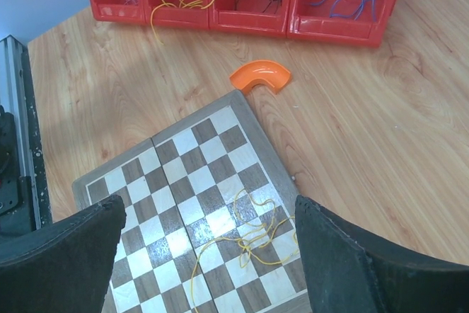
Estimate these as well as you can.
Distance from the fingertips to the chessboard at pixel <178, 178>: 10 in.
